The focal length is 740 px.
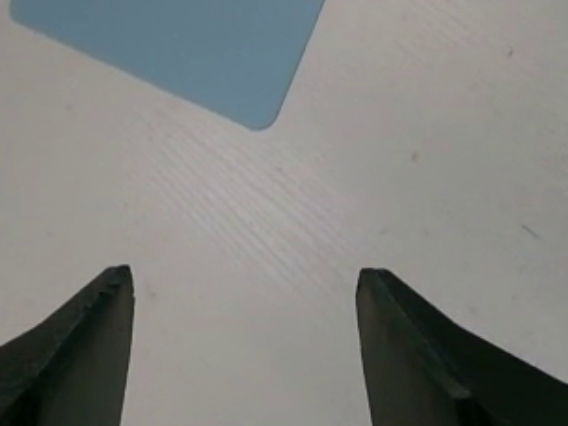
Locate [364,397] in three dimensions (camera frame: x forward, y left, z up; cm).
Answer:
(36.1, -3.8, -8.9)

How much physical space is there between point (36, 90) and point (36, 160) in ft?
0.150

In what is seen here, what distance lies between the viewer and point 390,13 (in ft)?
1.181

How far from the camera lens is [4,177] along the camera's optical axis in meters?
0.468

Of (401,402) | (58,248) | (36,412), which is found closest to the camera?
(36,412)

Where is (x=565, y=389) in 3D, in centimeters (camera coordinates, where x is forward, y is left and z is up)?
(8.6, -3.2, -2.0)

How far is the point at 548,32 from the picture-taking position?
329 millimetres

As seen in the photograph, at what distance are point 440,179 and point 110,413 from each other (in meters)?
0.253

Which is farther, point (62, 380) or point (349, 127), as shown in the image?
point (349, 127)

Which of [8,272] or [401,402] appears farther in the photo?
[8,272]

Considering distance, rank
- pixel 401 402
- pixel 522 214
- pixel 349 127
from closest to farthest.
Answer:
pixel 401 402
pixel 522 214
pixel 349 127

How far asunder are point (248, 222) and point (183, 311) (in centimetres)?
6.4

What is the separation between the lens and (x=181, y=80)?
41.1 centimetres

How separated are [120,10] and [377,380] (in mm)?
360

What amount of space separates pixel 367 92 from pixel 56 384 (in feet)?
0.969

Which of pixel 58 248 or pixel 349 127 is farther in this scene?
pixel 58 248

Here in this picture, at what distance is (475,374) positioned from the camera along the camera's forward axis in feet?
0.295

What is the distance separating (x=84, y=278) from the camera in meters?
0.438

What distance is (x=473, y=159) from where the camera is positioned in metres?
0.342

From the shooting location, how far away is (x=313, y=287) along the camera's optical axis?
1.228 feet

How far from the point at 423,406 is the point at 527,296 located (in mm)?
257

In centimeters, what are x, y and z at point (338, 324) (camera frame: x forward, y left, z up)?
(36.8, -2.6, -5.5)

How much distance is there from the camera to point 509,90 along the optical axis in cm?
33.6
